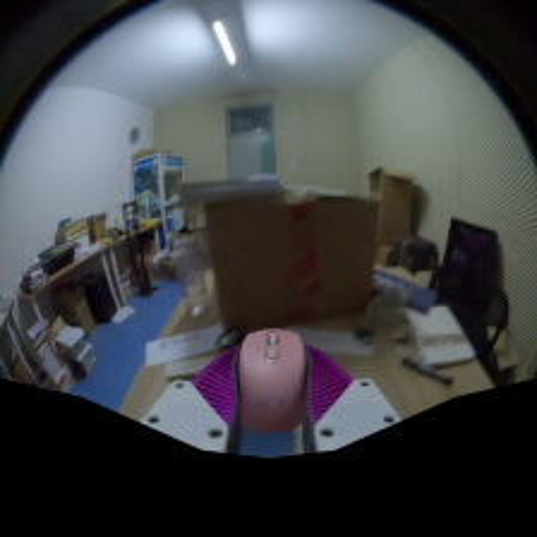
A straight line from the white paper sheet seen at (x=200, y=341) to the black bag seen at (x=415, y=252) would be 1802 mm long.
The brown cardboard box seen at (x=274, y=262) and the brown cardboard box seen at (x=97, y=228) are 2352 mm apart.
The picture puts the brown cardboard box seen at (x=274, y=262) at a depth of 458 mm.
